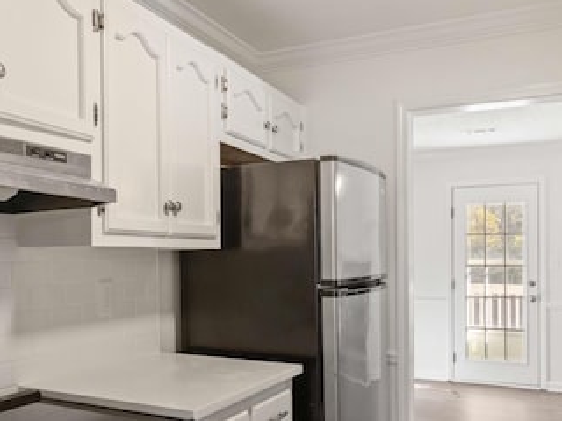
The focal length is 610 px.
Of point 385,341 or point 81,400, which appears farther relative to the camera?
point 385,341

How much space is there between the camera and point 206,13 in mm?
2943

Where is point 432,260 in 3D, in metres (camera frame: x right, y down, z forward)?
(1.63, 0.56, 6.69)

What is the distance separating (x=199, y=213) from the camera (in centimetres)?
232

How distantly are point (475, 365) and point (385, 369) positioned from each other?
12.4ft

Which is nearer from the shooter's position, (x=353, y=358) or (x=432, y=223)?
(x=353, y=358)

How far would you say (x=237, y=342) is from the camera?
8.21 ft

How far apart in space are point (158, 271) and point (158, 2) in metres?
1.16

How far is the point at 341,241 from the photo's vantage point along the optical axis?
2.44m

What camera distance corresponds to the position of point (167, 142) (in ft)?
7.07

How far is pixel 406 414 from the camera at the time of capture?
312 centimetres

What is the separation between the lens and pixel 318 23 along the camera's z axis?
10.2 ft

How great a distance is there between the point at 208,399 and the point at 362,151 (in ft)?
6.27

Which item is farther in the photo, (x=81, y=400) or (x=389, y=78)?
(x=389, y=78)

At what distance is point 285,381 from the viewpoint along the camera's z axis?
2.21 m

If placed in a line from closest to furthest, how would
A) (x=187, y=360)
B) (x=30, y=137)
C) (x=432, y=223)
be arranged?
(x=30, y=137) → (x=187, y=360) → (x=432, y=223)

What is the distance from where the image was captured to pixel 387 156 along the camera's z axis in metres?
3.27

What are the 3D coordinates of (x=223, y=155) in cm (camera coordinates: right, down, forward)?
(-27, -25, 285)

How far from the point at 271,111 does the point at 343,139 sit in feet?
1.77

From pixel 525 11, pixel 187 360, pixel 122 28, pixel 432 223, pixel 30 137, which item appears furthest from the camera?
pixel 432 223

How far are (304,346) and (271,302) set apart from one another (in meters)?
0.22

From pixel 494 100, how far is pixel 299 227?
4.33 ft

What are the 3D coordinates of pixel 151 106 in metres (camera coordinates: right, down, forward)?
(-0.44, -0.35, 2.08)
